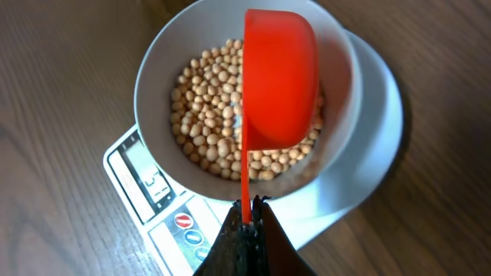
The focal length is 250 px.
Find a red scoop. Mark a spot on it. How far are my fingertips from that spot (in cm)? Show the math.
Where the fingertips would meet: pixel (242, 228), depth ≈ 9.5 cm
Red scoop: pixel (280, 77), depth ≈ 8.8 cm
Ahead = object depth - fingertip depth = 8.8 - 9.5 = -0.7 cm
Right of the fingertips ≈ 1.3 cm
Down from the fingertips ≈ -5.6 cm
Straight-line distance = √(ahead² + right² + down²) = √((-0.7)² + 1.3² + (-5.6)²) = 5.8 cm
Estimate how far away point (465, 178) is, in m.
0.177
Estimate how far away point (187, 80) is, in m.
0.166
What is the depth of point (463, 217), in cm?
17.3
